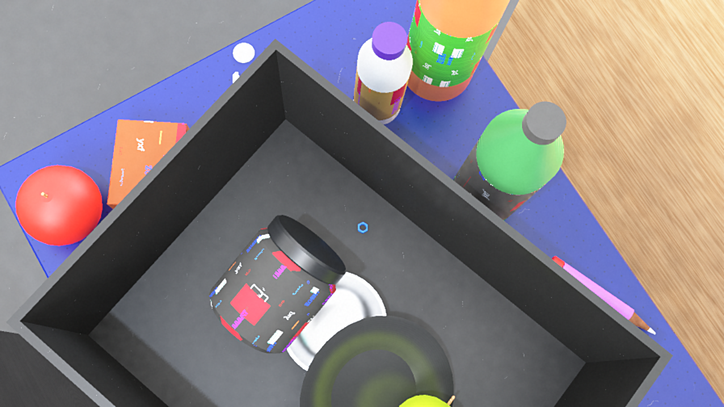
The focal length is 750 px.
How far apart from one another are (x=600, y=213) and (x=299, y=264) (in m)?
0.934

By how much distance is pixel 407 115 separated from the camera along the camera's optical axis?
2.582 feet

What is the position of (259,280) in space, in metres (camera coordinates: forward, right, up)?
(0.612, -0.083, -0.063)

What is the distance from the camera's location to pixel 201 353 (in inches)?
28.23

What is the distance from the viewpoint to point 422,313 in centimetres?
73.7

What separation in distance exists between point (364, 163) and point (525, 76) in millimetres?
763

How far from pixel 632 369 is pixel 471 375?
0.167m

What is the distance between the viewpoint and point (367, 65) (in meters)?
0.671

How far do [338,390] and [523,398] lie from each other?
0.596 ft

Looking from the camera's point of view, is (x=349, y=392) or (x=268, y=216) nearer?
(x=349, y=392)

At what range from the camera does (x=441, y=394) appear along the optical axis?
709 millimetres

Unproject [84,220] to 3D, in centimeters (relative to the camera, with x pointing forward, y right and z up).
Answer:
(69.3, -25.6, -1.6)

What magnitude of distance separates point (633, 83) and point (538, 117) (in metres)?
0.602

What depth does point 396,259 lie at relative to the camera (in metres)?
0.748

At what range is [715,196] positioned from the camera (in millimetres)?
1054

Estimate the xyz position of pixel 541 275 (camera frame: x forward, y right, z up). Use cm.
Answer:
(61.2, 14.6, -5.9)

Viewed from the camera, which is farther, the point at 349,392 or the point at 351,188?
the point at 351,188

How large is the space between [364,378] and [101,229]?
0.273m

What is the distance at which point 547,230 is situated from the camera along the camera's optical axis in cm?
76.6

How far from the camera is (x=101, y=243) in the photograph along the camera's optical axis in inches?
22.98
